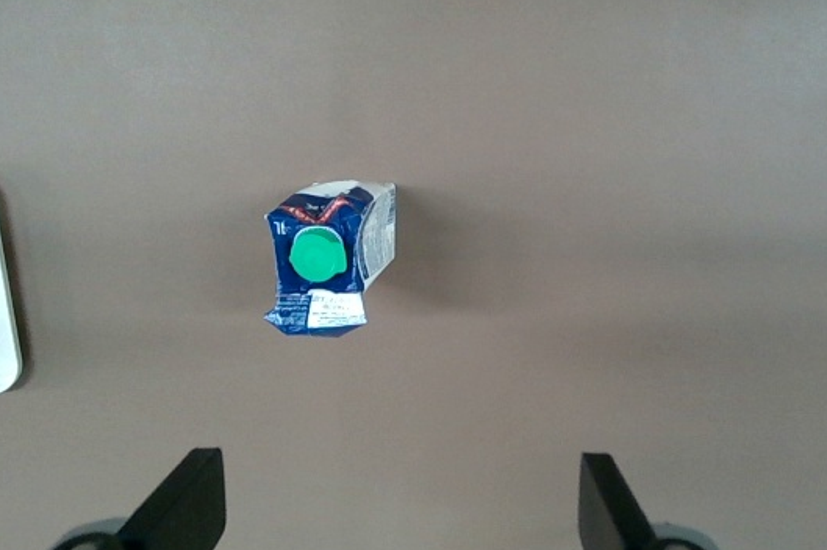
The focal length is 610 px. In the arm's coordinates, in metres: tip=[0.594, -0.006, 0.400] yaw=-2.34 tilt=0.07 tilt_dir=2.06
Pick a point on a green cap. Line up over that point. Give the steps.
Green cap: at (316, 249)
Where the gripper would land: (440, 235)
Gap right in the picture ≈ -0.070 m
Gap up in the picture ≈ 0.022 m (measured in the arm's xy plane; from this camera angle, the point appears below the landing spot)
Picture right, in the arm's axes = (cos(yaw), sin(yaw)) = (cos(-2.34), sin(-2.34)) = (-0.696, -0.718)
Picture up, in the arm's axes = (-sin(yaw), cos(yaw)) = (0.718, -0.696)
Move = gap right * picture right + gap up * picture up = -0.070 * (-0.696, -0.718) + 0.022 * (0.718, -0.696) = (0.065, 0.035) m
Goal = tip + move = (0.594, -0.006) + (0.065, 0.035) = (0.659, 0.029) m
Distance to move = sqrt(0.065^2 + 0.035^2) = 0.074 m
Lined up already (within 0.02 m)? 0.074 >= 0.02, so no
